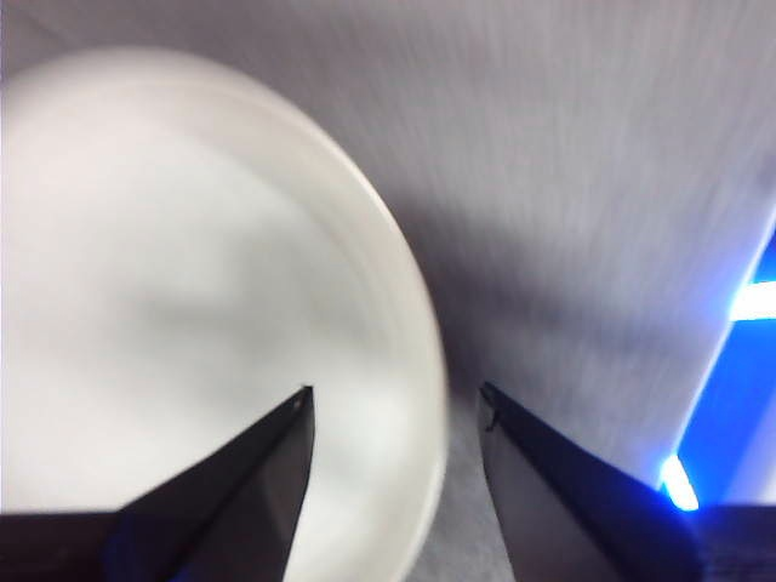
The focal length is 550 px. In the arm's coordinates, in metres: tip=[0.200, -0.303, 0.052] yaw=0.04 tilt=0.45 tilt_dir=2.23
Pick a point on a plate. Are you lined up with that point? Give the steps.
Plate: pixel (206, 263)
Where the gripper would land: (423, 383)
Gap right in the picture: about -0.077 m
Gap up in the picture: about 0.037 m
Picture right, in the arm's axes = (cos(yaw), sin(yaw)) = (cos(0.04), sin(0.04)) = (0.999, 0.040)
Picture up, in the arm's axes = (-sin(yaw), cos(yaw)) = (-0.040, 0.999)
Move = gap right * picture right + gap up * picture up = -0.077 * (0.999, 0.040) + 0.037 * (-0.040, 0.999) = (-0.078, 0.034) m
Target = tip + move = (0.200, -0.303) + (-0.078, 0.034) = (0.122, -0.269) m
Length of the move = sqrt((-0.078)^2 + 0.034^2) = 0.085 m
Lined up (within 0.02 m)? 0.085 >= 0.02, so no
